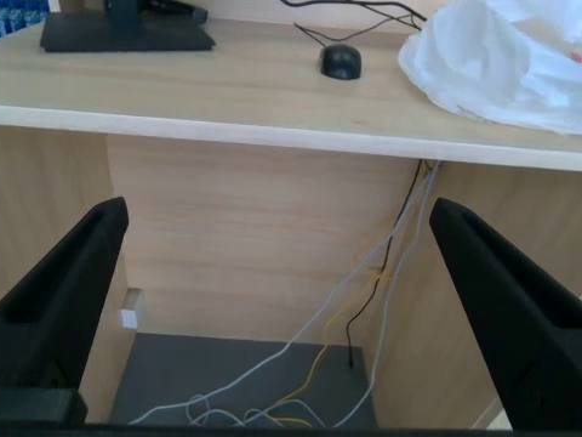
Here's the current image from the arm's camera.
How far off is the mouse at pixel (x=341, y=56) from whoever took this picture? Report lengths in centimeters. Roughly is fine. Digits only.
52
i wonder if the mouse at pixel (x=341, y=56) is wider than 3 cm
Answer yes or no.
yes
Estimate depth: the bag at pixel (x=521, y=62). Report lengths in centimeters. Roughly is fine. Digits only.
35
